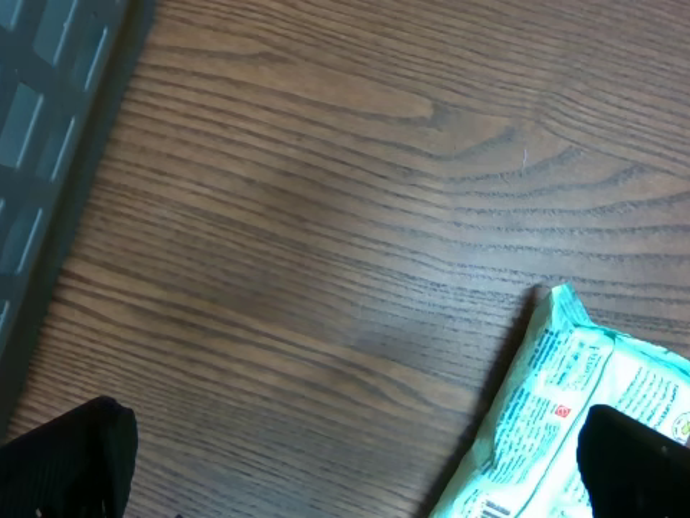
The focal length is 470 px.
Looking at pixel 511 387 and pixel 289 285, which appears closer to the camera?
pixel 511 387

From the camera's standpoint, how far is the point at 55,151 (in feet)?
0.57

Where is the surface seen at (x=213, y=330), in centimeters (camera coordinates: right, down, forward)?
(-6.0, 3.3, 21.6)

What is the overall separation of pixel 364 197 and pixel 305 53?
0.07m

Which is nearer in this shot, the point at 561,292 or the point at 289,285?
the point at 561,292

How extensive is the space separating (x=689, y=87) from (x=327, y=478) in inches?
9.79

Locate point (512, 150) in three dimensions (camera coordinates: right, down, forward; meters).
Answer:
(0.078, -0.051, 0.217)

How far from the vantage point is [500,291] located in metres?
0.21

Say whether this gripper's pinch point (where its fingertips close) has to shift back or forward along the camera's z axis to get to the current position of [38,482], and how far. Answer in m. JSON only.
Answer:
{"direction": "back", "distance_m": 0.024}

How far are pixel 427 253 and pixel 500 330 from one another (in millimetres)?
48

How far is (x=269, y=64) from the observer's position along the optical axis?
0.733ft

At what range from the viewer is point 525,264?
21.3cm

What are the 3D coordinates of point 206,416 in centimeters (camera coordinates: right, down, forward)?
(-6.3, 7.2, 21.4)

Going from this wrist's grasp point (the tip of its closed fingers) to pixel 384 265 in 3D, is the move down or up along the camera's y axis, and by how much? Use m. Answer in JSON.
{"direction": "up", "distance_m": 0.031}

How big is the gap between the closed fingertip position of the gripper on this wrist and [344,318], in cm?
11.9

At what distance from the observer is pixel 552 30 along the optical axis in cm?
22.0

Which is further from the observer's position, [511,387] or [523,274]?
[523,274]

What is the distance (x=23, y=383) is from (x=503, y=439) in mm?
215

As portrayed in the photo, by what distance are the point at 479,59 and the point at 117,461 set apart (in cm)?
21.5

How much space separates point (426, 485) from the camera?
0.685 feet

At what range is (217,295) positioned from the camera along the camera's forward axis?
21.7cm

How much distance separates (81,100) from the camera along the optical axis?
0.18 meters

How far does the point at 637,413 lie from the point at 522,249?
80 millimetres

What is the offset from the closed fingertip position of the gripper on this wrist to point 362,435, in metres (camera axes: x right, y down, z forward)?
(0.008, 0.046, 0.116)

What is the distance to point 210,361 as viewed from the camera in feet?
0.71
